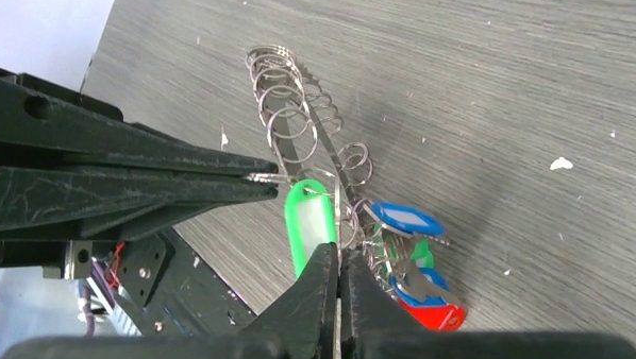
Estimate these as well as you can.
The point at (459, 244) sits 25.6 cm from the camera.
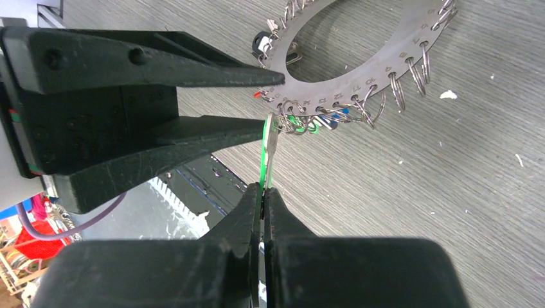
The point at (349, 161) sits 26.1 cm from the camera.
